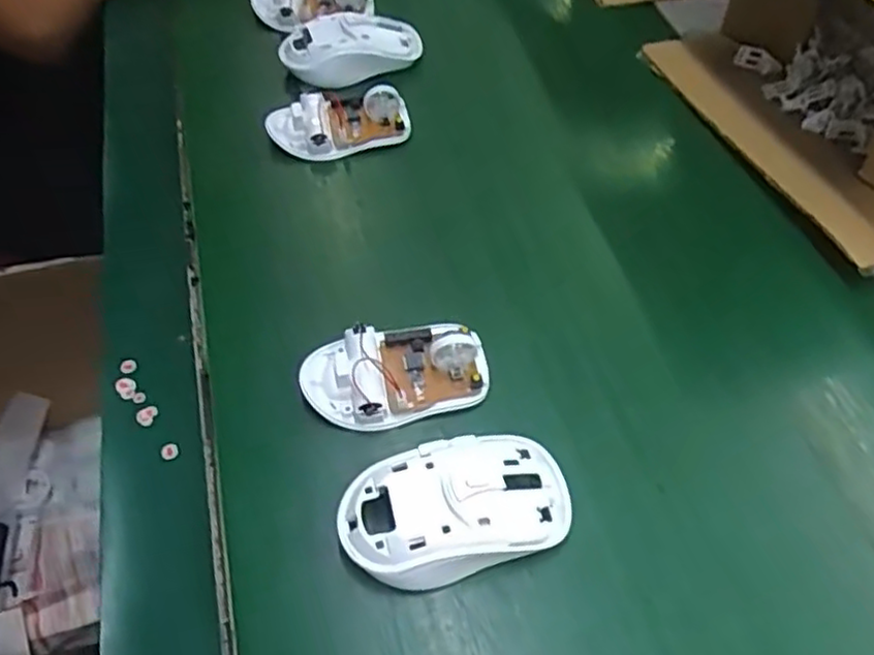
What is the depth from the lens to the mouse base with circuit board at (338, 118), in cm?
48.6
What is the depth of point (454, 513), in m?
0.306
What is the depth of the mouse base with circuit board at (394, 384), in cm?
36.7
